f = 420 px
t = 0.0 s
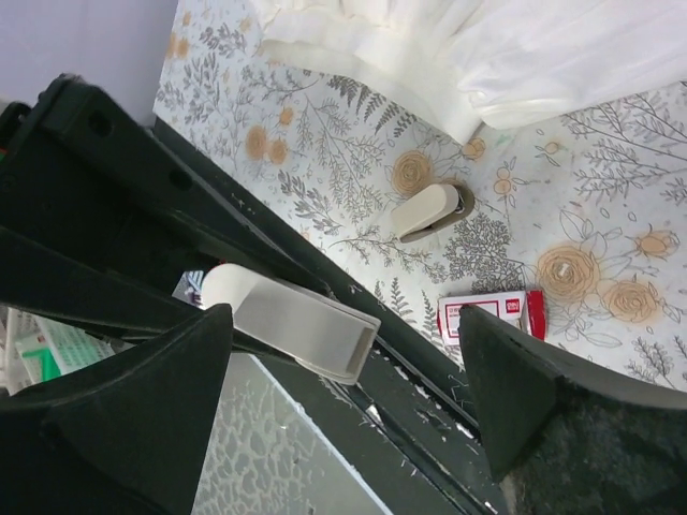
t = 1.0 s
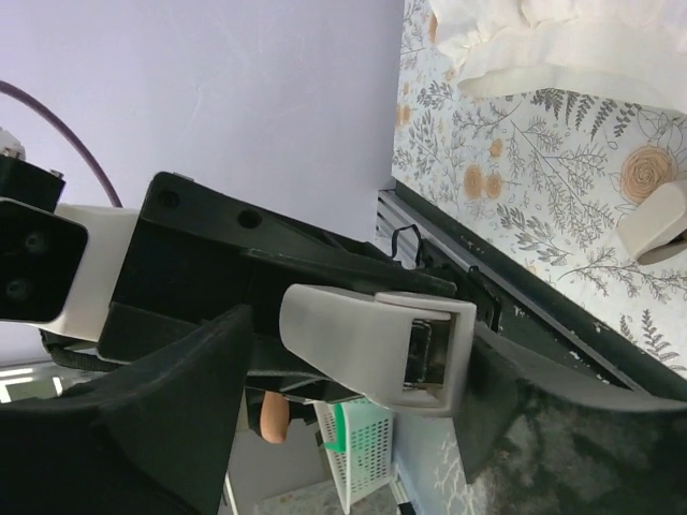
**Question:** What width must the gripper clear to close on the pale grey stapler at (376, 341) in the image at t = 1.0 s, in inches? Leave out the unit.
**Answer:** 1.1

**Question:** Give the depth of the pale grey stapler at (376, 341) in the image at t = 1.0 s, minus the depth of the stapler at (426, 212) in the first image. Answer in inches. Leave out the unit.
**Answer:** -8.1

